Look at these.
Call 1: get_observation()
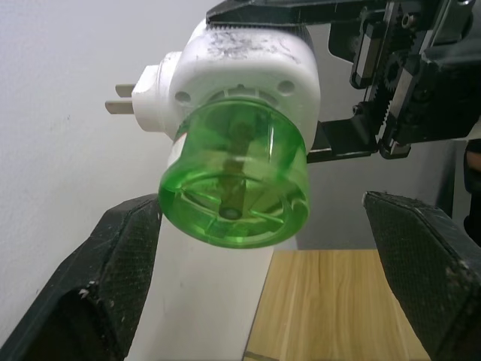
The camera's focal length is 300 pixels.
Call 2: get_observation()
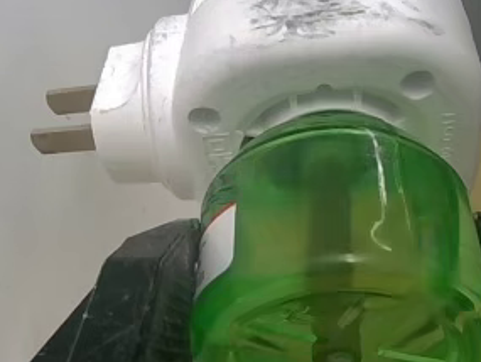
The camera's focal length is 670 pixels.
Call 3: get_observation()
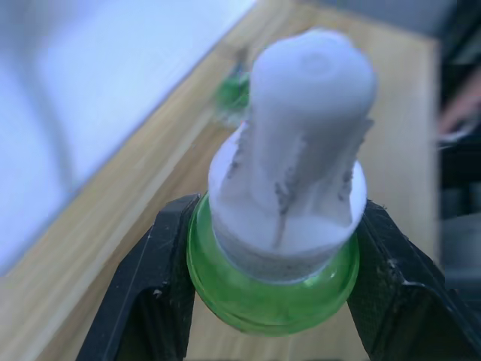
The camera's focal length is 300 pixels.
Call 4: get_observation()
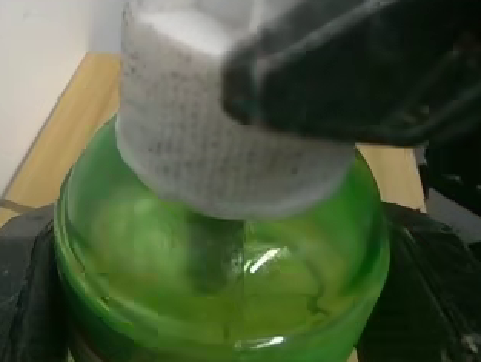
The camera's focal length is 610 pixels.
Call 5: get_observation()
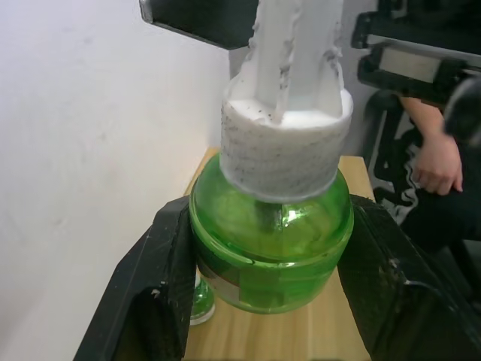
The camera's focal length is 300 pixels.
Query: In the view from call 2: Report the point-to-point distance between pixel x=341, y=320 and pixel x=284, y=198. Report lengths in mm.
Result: 17 mm
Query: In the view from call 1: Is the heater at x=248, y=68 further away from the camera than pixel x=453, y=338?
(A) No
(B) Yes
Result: B
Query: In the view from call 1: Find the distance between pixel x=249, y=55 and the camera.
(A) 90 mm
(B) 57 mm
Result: A
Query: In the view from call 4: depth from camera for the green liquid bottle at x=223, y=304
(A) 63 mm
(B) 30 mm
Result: A
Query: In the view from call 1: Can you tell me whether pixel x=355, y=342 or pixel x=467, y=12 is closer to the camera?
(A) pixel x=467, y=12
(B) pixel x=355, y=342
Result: A
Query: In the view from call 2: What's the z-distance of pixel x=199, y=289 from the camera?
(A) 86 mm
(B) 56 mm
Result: A
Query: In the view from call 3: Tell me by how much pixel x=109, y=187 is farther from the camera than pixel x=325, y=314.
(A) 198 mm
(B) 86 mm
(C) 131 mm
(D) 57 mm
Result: A
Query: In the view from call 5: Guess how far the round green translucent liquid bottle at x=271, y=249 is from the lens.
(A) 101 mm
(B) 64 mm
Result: B
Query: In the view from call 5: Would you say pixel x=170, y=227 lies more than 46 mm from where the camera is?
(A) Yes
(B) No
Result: A
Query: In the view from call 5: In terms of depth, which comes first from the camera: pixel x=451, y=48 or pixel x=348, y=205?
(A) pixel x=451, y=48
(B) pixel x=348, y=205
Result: B
